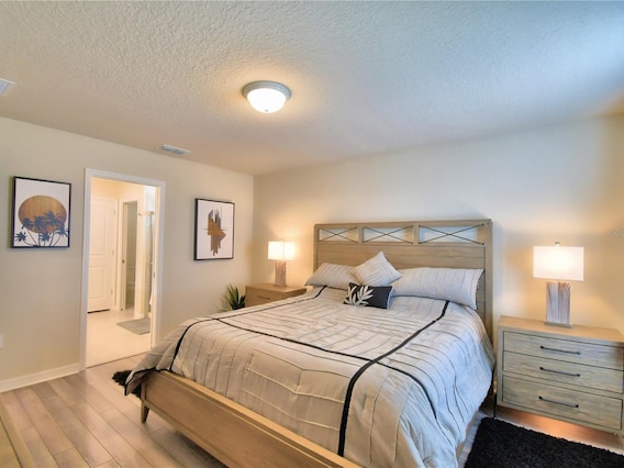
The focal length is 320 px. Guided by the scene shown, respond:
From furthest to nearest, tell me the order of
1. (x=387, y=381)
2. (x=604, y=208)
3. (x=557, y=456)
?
(x=604, y=208)
(x=557, y=456)
(x=387, y=381)

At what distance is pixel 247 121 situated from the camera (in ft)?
9.35

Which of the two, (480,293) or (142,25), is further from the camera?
(480,293)

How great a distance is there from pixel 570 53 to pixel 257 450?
2766 mm

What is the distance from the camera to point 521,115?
2757mm

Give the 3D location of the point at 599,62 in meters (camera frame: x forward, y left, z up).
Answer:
(1.99, -1.69, 1.02)

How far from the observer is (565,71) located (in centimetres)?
209

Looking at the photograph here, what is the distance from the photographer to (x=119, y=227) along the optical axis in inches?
234

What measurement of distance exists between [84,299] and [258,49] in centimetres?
309

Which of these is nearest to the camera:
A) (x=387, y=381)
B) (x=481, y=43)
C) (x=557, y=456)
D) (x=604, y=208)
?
(x=387, y=381)

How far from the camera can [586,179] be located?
2.85 meters

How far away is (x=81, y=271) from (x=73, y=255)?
19cm

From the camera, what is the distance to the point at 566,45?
182cm

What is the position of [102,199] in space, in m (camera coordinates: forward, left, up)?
(5.82, 3.93, 0.65)

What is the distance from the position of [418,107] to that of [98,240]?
5858mm

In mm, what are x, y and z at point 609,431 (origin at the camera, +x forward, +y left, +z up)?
(2303, -2024, -1349)

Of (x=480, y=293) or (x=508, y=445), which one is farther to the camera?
(x=480, y=293)

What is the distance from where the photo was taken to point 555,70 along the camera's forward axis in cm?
208

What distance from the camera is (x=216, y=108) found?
2.57 metres

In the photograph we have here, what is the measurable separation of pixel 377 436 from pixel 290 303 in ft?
6.22

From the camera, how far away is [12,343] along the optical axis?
2.81 m

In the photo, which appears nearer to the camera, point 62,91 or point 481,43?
point 481,43

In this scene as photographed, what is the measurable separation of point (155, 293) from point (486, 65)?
13.1 ft
